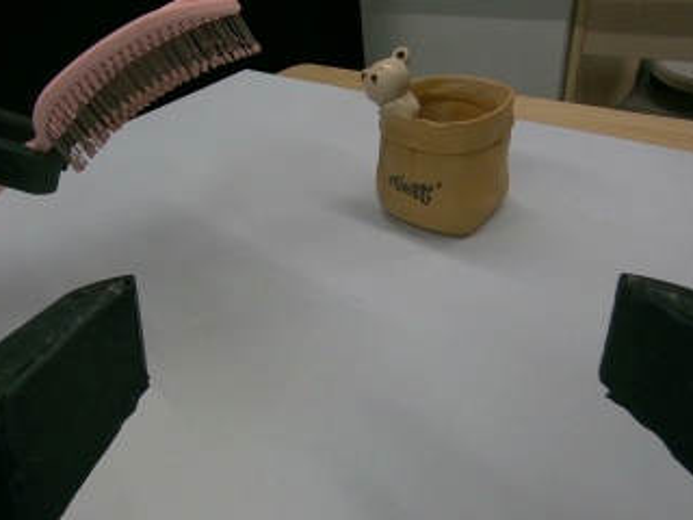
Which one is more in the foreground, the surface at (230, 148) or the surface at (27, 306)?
the surface at (27, 306)
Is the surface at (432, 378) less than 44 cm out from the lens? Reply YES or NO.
YES
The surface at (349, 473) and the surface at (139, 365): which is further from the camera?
the surface at (349, 473)
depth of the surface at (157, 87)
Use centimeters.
22.6 cm
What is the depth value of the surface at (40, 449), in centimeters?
6.1 cm
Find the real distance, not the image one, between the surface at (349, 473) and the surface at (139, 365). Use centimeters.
13.1 cm
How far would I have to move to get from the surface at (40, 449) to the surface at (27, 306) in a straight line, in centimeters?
30.0 cm
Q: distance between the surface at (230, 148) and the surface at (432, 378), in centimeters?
32.6 cm
